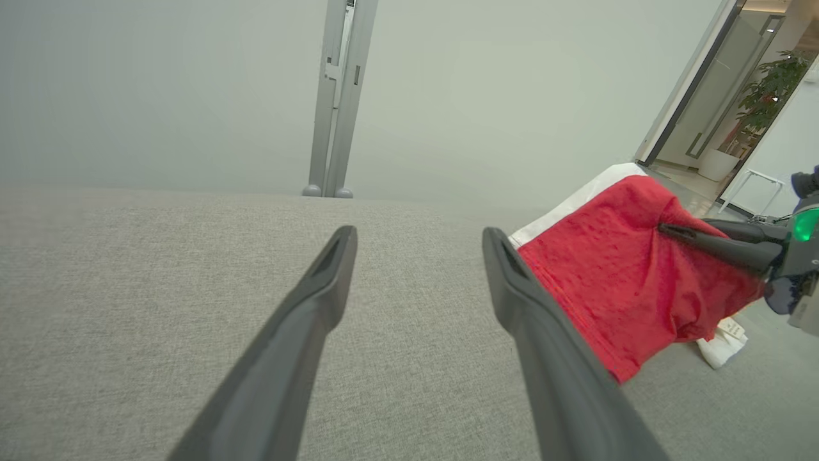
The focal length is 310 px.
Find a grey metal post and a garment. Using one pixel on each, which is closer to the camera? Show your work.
Grey metal post: pixel (336, 97), depth ~ 62.2 cm
Garment: pixel (628, 282), depth ~ 27.0 cm
Depths: 27.0 < 62.2
Closer to the camera: garment
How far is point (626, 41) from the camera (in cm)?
78.7
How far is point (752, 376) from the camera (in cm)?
31.3
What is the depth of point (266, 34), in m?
0.526
